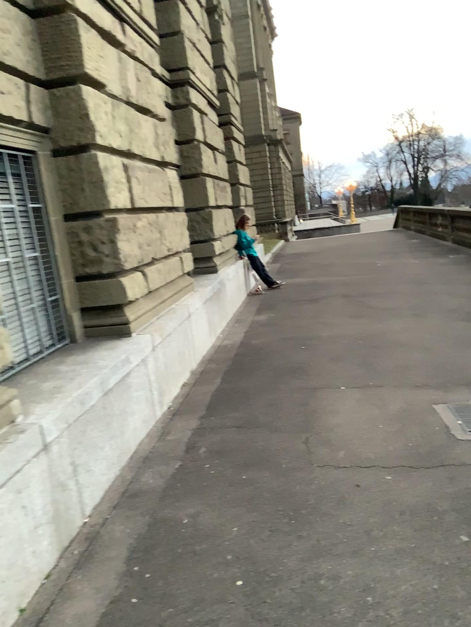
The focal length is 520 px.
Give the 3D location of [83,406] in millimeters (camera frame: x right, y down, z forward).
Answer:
(-900, 597, 3115)

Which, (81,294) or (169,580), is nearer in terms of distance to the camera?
(169,580)

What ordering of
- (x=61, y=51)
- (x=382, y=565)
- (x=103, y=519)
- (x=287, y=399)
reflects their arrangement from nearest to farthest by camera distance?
1. (x=382, y=565)
2. (x=103, y=519)
3. (x=61, y=51)
4. (x=287, y=399)

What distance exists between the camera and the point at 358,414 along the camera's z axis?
4.10 meters

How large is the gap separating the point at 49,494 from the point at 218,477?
108 cm

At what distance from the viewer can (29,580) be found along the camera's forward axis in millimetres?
2457

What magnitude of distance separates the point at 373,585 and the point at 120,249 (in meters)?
3.15

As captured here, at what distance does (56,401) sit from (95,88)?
2.63 m

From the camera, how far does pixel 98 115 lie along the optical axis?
167 inches

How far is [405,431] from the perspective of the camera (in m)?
3.74

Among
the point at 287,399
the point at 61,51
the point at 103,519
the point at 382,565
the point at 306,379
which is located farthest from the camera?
the point at 306,379

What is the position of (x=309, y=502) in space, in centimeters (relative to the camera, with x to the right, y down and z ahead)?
(43, 112, 298)

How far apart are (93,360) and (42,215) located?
1.26m

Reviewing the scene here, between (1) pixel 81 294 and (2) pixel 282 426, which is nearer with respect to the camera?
(2) pixel 282 426

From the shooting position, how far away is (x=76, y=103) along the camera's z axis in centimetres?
403

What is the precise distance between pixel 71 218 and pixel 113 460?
1.92m

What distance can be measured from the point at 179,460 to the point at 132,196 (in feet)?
8.16

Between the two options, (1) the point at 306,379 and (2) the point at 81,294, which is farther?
(1) the point at 306,379

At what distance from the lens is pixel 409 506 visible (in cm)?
284

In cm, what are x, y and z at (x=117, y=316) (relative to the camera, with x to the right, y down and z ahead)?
(-99, 8, 444)

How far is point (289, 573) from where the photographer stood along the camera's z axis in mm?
2424

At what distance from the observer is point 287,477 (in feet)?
10.7

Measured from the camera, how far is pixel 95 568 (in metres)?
2.57
